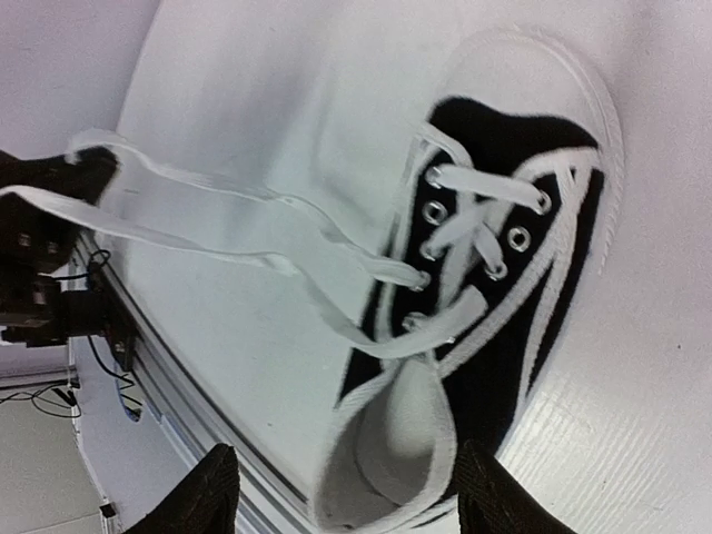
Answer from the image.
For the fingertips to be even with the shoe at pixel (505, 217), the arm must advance 6.5 centimeters.
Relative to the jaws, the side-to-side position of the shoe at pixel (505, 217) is 5.6 centimeters right.
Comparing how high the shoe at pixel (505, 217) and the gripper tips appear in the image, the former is higher.
